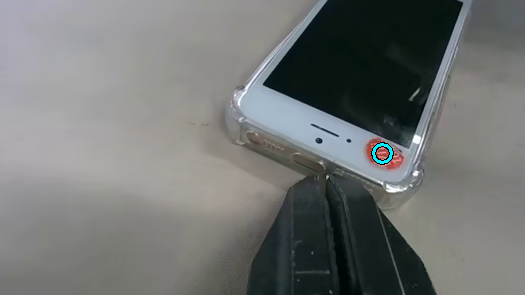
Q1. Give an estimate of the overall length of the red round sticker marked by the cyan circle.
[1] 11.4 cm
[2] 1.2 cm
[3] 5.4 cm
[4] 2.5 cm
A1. 2

